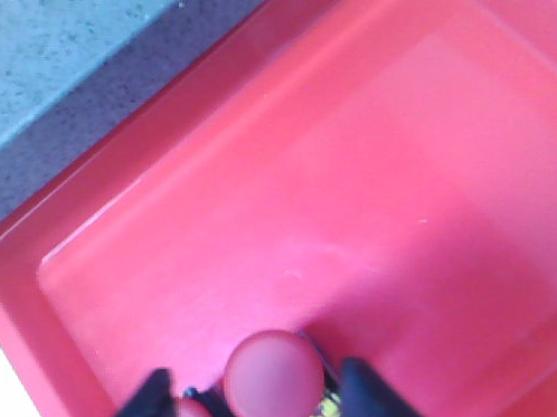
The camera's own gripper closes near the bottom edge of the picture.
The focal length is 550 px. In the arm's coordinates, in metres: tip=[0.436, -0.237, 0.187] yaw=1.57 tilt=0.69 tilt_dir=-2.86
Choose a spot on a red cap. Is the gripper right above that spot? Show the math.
Red cap: pixel (273, 379)
Spot straight below the gripper: (320, 412)
Offset right in the picture ≈ -0.016 m
Offset up in the picture ≈ 0.012 m
Picture right, in the arm's axes = (cos(yaw), sin(yaw)) = (cos(1.57), sin(1.57)) = (0.001, 1.000)
Picture up, in the arm's axes = (-sin(yaw), cos(yaw)) = (-1.000, 0.001)
Move = offset right × picture right + offset up × picture up = -0.016 × (0.001, 1.000) + 0.012 × (-1.000, 0.001) = (-0.012, -0.016) m
Goal = tip + move = (0.436, -0.237) + (-0.012, -0.016) = (0.424, -0.253) m
Length of the move = √((-0.012)² + (-0.016)²) = 0.02000 m
Lined up (within 0.02 m)? 0.02000 ≥ 0.02, so no
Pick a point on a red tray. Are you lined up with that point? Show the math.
Red tray: pixel (378, 178)
Spot straight below the gripper: (320, 412)
Offset right in the picture ≈ 0.029 m
Offset up in the picture ≈ 0.118 m
Picture right, in the arm's axes = (cos(yaw), sin(yaw)) = (cos(1.57), sin(1.57)) = (0.001, 1.000)
Picture up, in the arm's axes = (-sin(yaw), cos(yaw)) = (-1.000, 0.001)
Move = offset right × picture right + offset up × picture up = 0.029 × (0.001, 1.000) + 0.118 × (-1.000, 0.001) = (-0.118, 0.029) m
Goal = tip + move = (0.436, -0.237) + (-0.118, 0.029) = (0.318, -0.208) m
Length of the move = √((-0.118)² + 0.029²) = 0.122 m
Lined up (within 0.02 m)? 0.122 ≥ 0.02, so no
